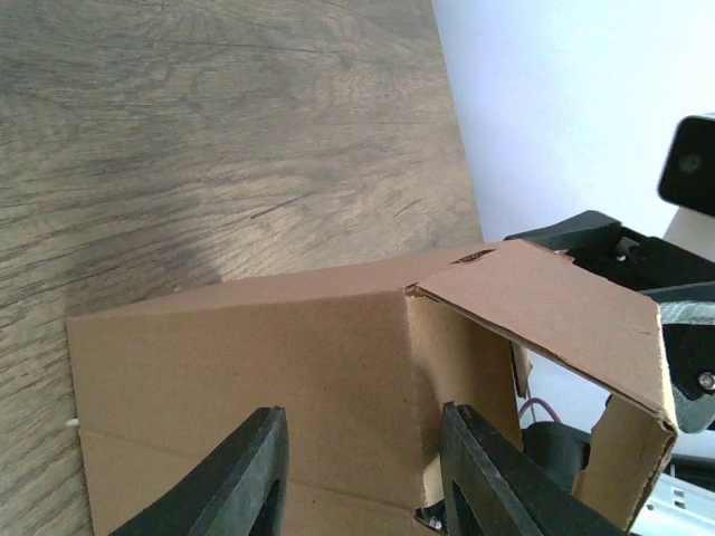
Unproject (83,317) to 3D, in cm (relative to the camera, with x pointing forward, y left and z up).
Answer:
(19.3, 12.4, -2.0)

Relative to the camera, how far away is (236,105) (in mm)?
293

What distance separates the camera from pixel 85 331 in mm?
189

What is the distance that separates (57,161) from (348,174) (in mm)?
232

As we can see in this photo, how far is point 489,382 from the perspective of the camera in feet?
0.391

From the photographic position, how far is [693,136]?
20.0 centimetres

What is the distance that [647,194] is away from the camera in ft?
1.908

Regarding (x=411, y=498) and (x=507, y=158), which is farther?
(x=507, y=158)

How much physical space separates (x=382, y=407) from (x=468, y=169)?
58.6 centimetres

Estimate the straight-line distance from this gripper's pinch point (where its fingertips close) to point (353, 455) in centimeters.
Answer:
1.4

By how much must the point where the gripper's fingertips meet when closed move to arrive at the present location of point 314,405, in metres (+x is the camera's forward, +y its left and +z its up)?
(0.018, 0.013, 0.000)

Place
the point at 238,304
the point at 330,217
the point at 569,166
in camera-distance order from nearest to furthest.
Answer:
the point at 238,304
the point at 330,217
the point at 569,166

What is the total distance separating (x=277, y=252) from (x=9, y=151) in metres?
0.161

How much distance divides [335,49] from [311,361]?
357 mm

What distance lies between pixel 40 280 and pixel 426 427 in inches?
7.36

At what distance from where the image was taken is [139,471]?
17.1 cm

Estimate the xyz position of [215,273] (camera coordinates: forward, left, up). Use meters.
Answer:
(0.268, 0.090, -0.001)

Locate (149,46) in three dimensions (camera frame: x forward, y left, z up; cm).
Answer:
(24.5, 12.0, 12.7)

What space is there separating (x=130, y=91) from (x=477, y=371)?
23.1cm

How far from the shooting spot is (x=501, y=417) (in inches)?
4.84

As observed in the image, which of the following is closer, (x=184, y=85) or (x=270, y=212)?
(x=184, y=85)

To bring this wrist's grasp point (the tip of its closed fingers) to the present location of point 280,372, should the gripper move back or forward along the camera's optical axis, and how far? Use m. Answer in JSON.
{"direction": "forward", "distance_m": 0.025}

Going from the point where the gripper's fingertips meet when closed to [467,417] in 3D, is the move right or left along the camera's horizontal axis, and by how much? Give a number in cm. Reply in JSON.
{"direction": "right", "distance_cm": 1.9}

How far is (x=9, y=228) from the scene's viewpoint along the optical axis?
0.185 metres

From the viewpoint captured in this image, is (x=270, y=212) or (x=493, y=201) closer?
(x=270, y=212)

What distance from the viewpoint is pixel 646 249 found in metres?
0.215

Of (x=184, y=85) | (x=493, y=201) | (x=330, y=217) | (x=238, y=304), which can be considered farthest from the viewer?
(x=493, y=201)
